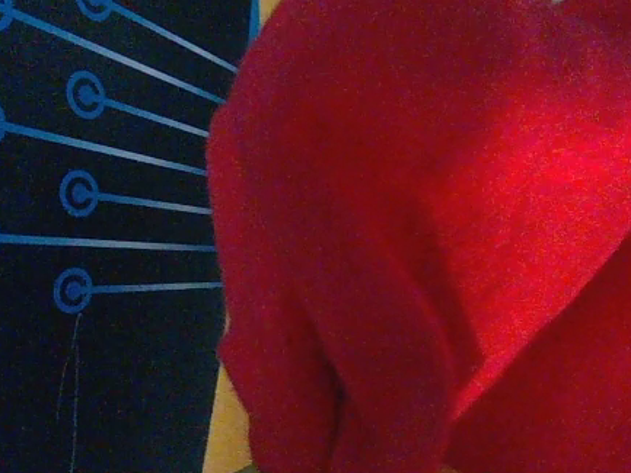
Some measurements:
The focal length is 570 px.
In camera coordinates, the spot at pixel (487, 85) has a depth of 72 mm.
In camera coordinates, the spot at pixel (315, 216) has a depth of 70 mm.
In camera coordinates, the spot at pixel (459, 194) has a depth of 72 mm.
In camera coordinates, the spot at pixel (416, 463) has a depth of 59 mm.
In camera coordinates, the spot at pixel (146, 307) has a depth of 253 mm.
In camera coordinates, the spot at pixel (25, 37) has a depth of 200 mm.
